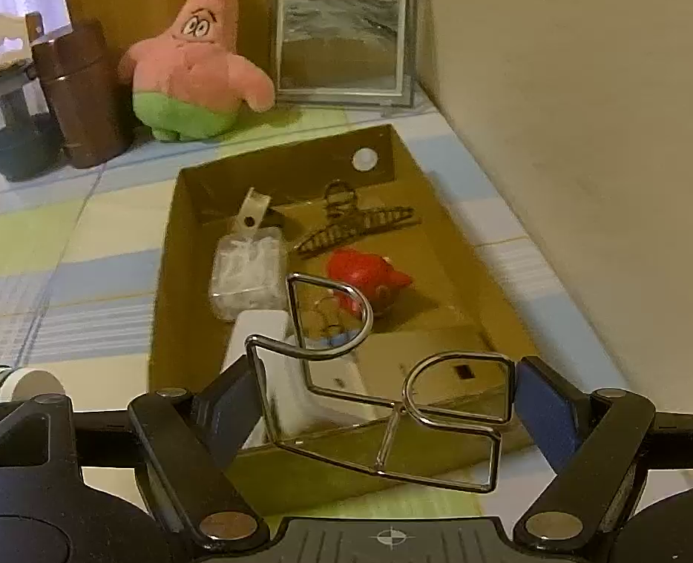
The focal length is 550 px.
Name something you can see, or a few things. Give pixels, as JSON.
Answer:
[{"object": "bent wire puzzle", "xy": [398, 403]}]

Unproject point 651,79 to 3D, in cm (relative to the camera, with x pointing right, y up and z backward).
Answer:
(15.8, 10.3, -24.5)

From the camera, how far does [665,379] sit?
28.6 cm

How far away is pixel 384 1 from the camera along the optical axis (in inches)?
25.34

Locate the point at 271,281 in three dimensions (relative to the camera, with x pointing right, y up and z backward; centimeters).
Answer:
(-5.7, 0.0, -42.0)

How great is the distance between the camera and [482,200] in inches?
20.57

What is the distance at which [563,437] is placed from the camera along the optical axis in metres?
0.10

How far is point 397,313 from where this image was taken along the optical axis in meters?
0.41

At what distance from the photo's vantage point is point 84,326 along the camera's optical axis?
0.45 meters

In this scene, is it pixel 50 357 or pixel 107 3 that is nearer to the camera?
pixel 50 357

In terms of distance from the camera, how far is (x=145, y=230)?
563mm

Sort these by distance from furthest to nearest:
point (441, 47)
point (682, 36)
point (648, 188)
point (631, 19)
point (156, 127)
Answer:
point (156, 127)
point (441, 47)
point (648, 188)
point (631, 19)
point (682, 36)

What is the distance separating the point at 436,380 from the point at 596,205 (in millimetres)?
157

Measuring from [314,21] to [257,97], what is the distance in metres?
0.14

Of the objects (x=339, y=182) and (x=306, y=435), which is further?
(x=339, y=182)

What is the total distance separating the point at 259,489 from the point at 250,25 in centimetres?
66.2

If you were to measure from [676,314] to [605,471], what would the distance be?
24.7 cm

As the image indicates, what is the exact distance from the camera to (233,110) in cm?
69.4
